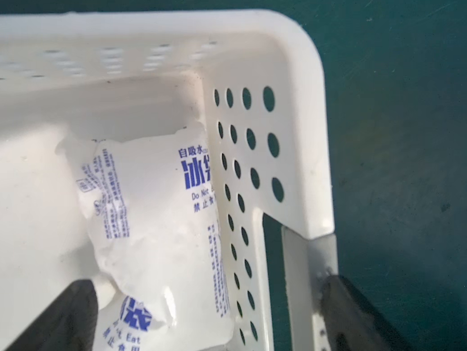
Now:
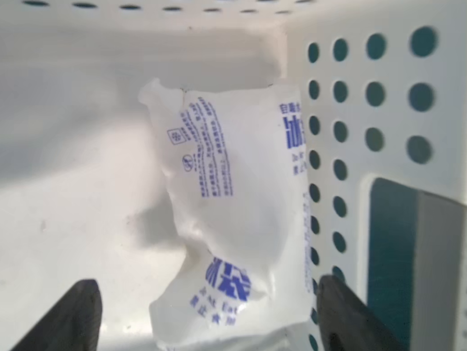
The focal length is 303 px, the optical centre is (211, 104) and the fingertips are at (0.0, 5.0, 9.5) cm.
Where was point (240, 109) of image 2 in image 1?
[139, 158]
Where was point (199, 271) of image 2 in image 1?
[118, 304]
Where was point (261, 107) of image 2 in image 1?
[160, 154]
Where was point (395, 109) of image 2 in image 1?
[262, 153]
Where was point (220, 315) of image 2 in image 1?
[125, 345]
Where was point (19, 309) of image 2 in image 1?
out of view
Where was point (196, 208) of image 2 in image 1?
[104, 248]
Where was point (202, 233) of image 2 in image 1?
[110, 270]
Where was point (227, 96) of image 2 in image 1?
[131, 145]
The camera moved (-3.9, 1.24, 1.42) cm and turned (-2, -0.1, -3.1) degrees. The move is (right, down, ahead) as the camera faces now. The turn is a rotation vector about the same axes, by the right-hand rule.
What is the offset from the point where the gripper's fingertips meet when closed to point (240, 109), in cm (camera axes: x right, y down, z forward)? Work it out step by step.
Same point in image 1: (139, 158)
Lens distortion: small
Corrected for the turn = (139, 158) rotated by (2, 0.1, 3.1) degrees = (137, 143)
Disparity in x = 137 − 240 = -103 px
Pixels from centre = 137 − 211 = -74 px
Depth = (focal length × move right − pixels from centre × move ahead) ÷ disparity = (303 × (-3.9) − (-74) × 1.42) ÷ (-103) = (-1181.7 − (-105.08)) ÷ (-103) = -1076.62 ÷ (-103) = 10.5 cm
Right of the camera = (x − centre x) × depth ÷ focal length = (240 − 211) × 10.5 ÷ 303 = 1.0 cm
Down from the camera = (y − centre y) × depth ÷ focal length = (109 − 104) × 10.5 ÷ 303 = 0.2 cm
Offset = (right, down, depth) − fingertips = (1.0, 0.2, 10.5) − (0.0, 5.0, 9.5) = (1.0, -4.8, 1.0) cm
If I closed now, would that point be between the fingertips? no
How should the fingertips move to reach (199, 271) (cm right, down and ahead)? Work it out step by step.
Same point in image 1: (118, 304)
Lens distortion: small
Corrected for the turn = (118, 304) rotated by (2, 0.1, 3.1) degrees = (110, 284)
Disparity in x = 110 − 199 = -89 px
Pixels from centre = 110 − 211 = -101 px
Depth = (focal length × move right − pixels from centre × move ahead) ÷ disparity = (303 × (-3.9) − (-101) × 1.42) ÷ (-89) = (-1181.7 − (-143.42)) ÷ (-89) = -1038.28 ÷ (-89) = 11.7 cm
Right of the camera ≈ -0.4 cm
Down from the camera ≈ 6.0 cm
Offset = (right, down, depth) − fingertips = (-0.4, 6.0, 11.7) − (0.0, 5.0, 9.5) = (-0.4, 1.0, 2.2) cm
If I closed now, would that point be between the fingertips? no
